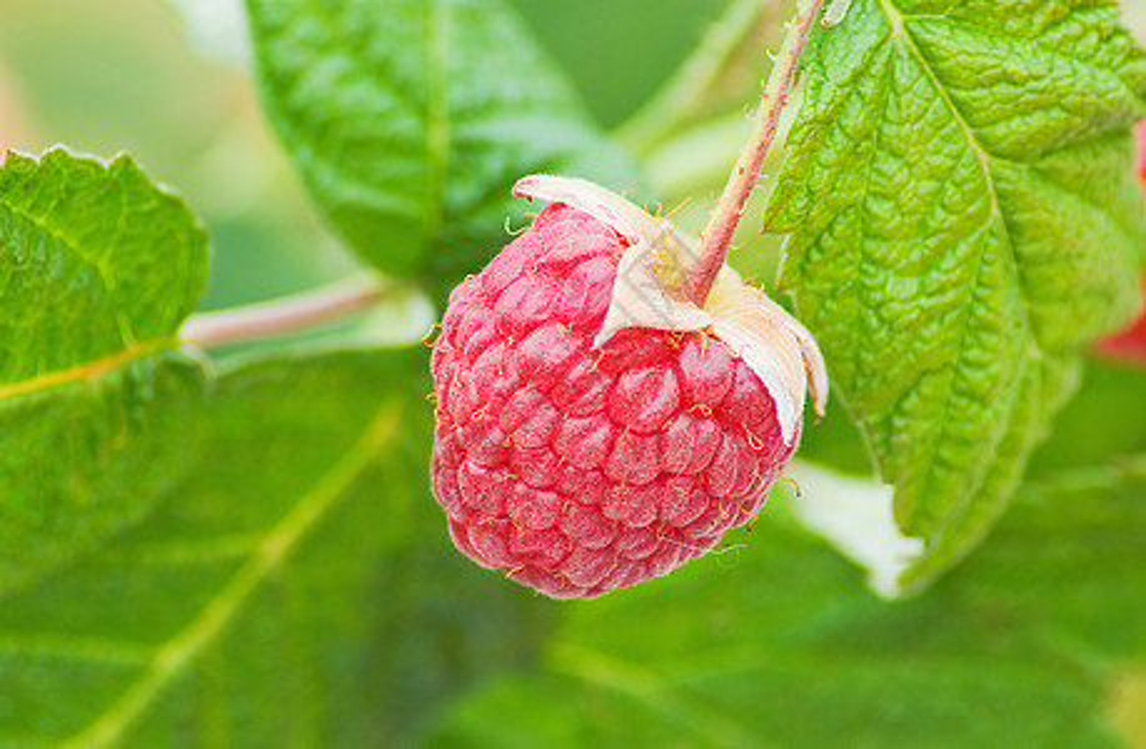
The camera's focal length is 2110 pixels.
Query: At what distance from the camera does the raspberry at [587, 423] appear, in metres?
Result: The z-distance from the camera to the raspberry at [587, 423] is 0.108 metres.
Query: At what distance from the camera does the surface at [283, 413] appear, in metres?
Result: The z-distance from the camera to the surface at [283, 413] is 0.146 metres.
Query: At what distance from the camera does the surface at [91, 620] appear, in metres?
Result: The z-distance from the camera to the surface at [91, 620] is 0.147 metres.
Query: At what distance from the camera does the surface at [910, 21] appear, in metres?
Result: The z-distance from the camera to the surface at [910, 21] is 0.112 metres.
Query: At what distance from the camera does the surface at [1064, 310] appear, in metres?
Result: The z-distance from the camera to the surface at [1064, 310] is 0.122 metres.
